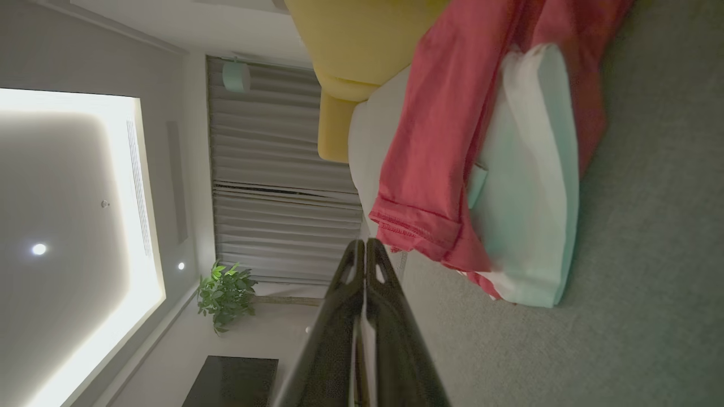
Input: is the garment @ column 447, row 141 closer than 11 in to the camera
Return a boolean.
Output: True
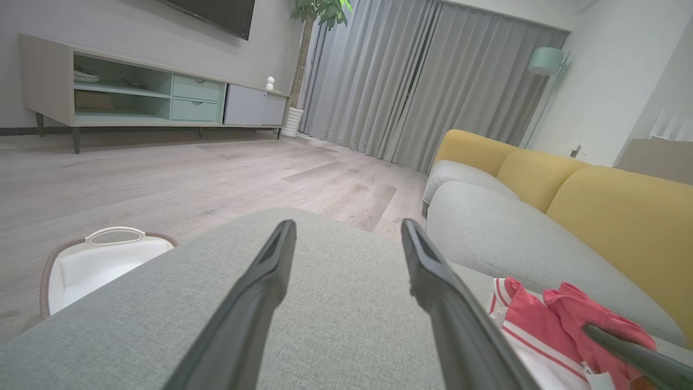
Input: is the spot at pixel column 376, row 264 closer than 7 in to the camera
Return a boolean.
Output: False
